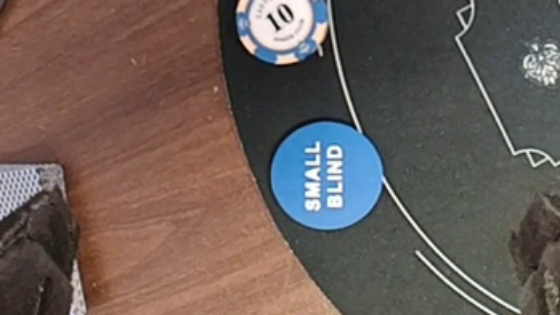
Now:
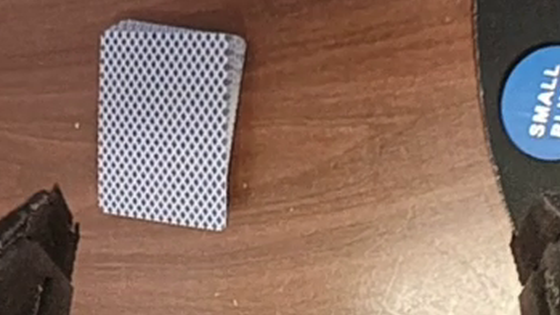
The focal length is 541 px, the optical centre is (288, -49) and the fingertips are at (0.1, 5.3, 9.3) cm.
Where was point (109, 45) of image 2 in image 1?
out of view
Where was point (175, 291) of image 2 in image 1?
out of view
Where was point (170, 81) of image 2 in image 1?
[11, 212]
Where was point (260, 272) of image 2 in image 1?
out of view
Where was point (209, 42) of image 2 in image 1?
[32, 175]
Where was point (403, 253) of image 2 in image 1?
out of view
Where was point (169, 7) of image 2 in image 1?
[4, 148]
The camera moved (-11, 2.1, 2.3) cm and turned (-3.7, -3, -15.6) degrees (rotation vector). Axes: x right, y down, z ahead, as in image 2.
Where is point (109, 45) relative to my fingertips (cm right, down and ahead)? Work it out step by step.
Same point in image 1: out of view, so can't triangulate
Depth by eye ≈ 23.4 cm
Right of the camera ≈ -8.1 cm
Down from the camera ≈ 4.3 cm
Offset = (right, down, depth) - fingertips = (-8.1, 4.3, 23.4) - (0.1, 5.3, 9.3) = (-8.2, -1.0, 14.1) cm
Is that point where the fingertips would close? no
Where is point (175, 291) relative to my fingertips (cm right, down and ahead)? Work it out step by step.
Same point in image 1: out of view, so can't triangulate
Depth by eye ≈ 22.0 cm
Right of the camera ≈ -5.4 cm
Down from the camera ≈ 16.2 cm
Offset = (right, down, depth) - fingertips = (-5.4, 16.2, 22.0) - (0.1, 5.3, 9.3) = (-5.5, 10.9, 12.7) cm
Is that point where the fingertips would close? no
